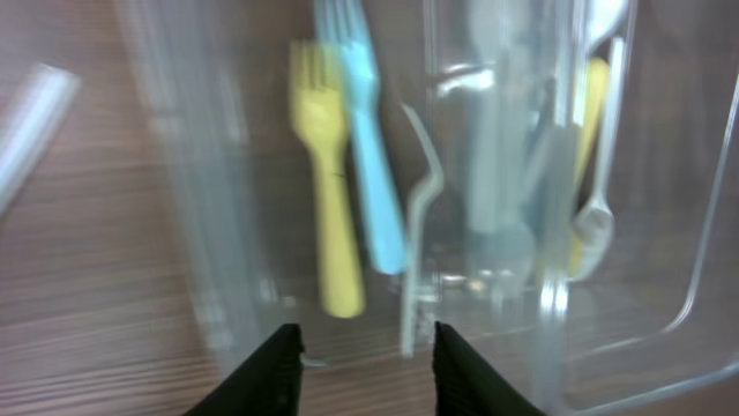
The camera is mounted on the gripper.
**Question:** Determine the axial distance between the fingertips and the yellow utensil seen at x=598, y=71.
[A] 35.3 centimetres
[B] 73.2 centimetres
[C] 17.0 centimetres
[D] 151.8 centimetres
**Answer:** [C] 17.0 centimetres

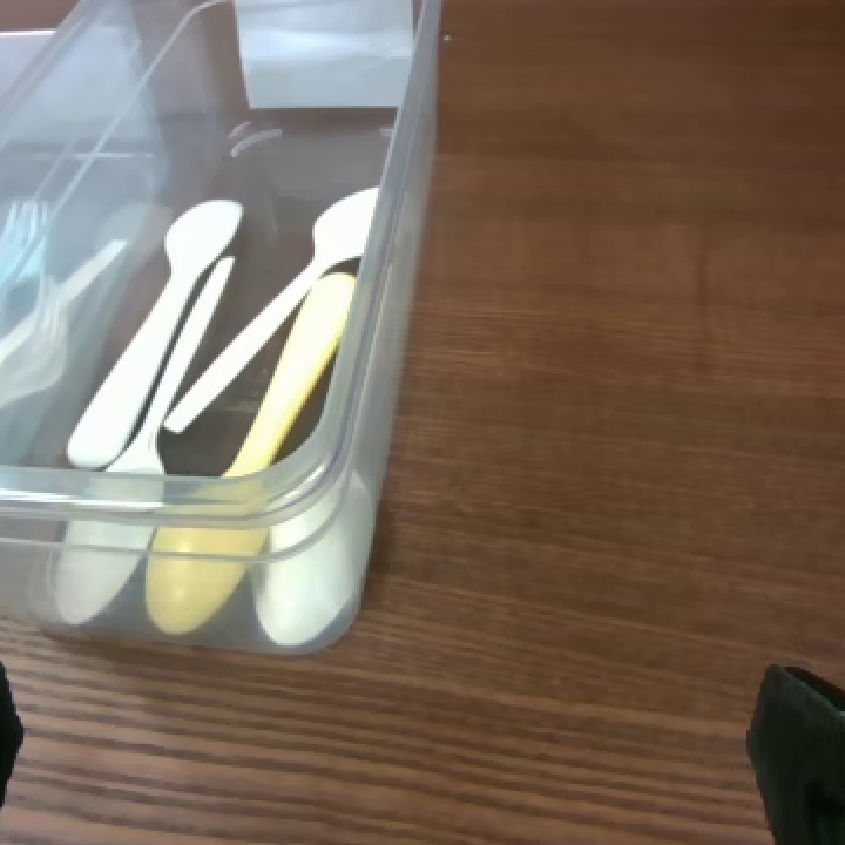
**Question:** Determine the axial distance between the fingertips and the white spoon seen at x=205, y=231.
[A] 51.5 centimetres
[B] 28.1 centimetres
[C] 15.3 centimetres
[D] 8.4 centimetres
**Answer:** [B] 28.1 centimetres

